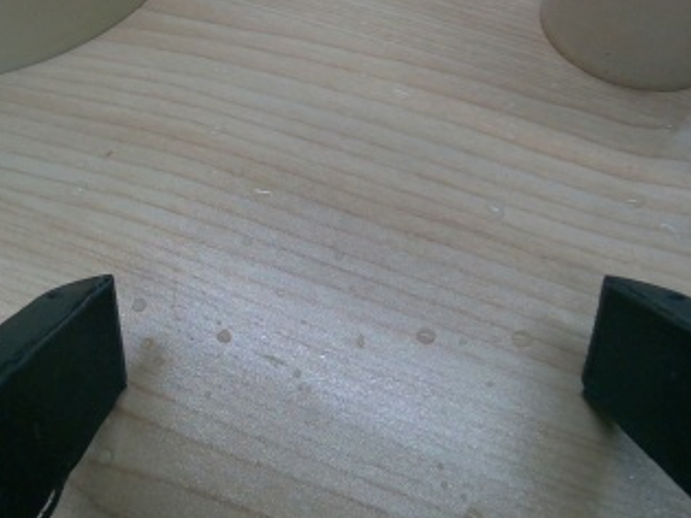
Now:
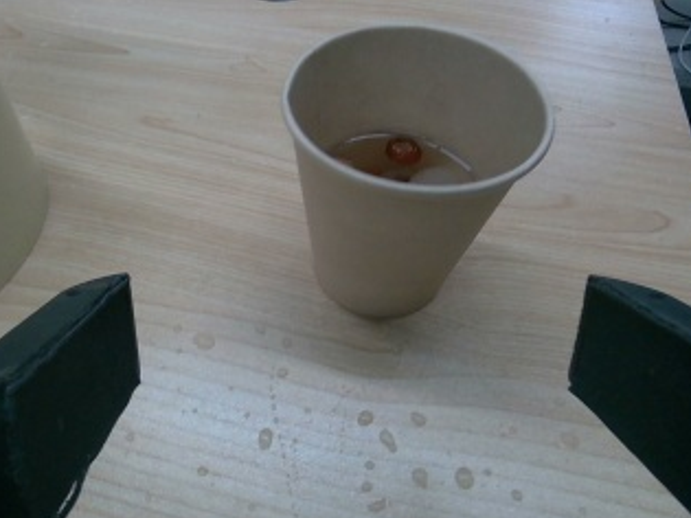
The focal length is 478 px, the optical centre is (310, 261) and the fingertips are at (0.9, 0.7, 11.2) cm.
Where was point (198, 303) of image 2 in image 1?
[387, 50]
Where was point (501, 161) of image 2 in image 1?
out of view
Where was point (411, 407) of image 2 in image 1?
out of view
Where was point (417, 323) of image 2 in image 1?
out of view
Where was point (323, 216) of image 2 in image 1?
out of view
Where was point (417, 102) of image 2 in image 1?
out of view
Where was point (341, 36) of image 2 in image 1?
out of view
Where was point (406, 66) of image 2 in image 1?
out of view
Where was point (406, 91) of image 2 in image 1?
out of view
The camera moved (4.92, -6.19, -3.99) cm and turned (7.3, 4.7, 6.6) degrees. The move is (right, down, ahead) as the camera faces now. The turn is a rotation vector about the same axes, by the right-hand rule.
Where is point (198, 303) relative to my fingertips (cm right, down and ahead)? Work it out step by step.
In image 1: (387, 50)
Lens distortion: small
Corrected for the turn = (387, 50) rotated by (-7.3, -4.7, -6.6) degrees = (325, 116)
Shift in y = 116 - 303 = -187 px
Pixels from centre = 116 - 261 = -145 px
Depth = (focal length * move down - pixels from centre * move ahead) / shift = (478 * (-6.19) - (-145) * (-3.99)) / (-187) = (-2958.82 - 578.55) / (-187) = -3537.37 / (-187) = 18.9 cm
Right of the camera = (x - centre x) * depth / focal length = (198 - 310) * 18.9 / 478 = -4.4 cm
Down from the camera = (y - centre y) * depth / focal length = (303 - 261) * 18.9 / 478 = 1.7 cm
From the fingertips = (right, down, depth) - fingertips = (-4.4, 1.7, 18.9) - (0.9, 0.7, 11.2) = (-5.3, 1.0, 7.7) cm
Would the fingertips close on that exact spot? no
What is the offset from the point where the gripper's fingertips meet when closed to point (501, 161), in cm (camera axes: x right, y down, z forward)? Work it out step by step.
In image 1: out of view, so can't triangulate
Depth ~ 15.6 cm
Right of the camera = (x - centre x) * depth / focal length = (501 - 310) * 15.6 / 478 = 6.2 cm
Down from the camera = (y - centre y) * depth / focal length = (161 - 261) * 15.6 / 478 = -3.3 cm
From the fingertips = (right, down, depth) - fingertips = (6.2, -3.3, 15.6) - (0.9, 0.7, 11.2) = (5.3, -4.0, 4.4) cm
Would the fingertips close on that exact spot? no
